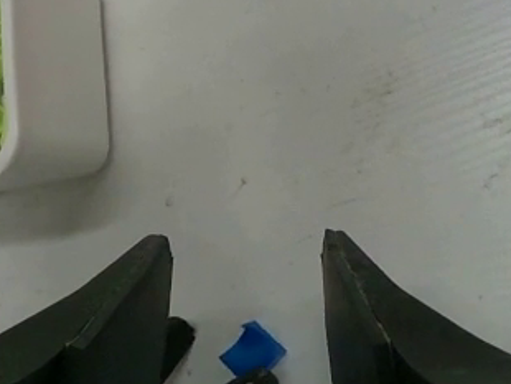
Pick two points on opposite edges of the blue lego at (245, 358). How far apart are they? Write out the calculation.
Real size ~ 1.9 cm
Opposite edges: (232, 372), (269, 335)
Apparent size = sqrt((269 - 232)**2 + (372 - 335)**2) = 52 px
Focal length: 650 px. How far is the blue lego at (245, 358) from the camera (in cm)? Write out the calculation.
Distance from the camera = focal length * real size / apparent size = 650 * 1.9 / 52 = 23.8 cm
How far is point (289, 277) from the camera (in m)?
0.226
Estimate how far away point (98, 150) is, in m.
0.252
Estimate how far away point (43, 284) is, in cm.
27.4
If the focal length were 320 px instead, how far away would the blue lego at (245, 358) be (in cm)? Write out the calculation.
Distance from the camera = focal length * real size / apparent size = 320 * 1.9 / 52 = 11.7 cm
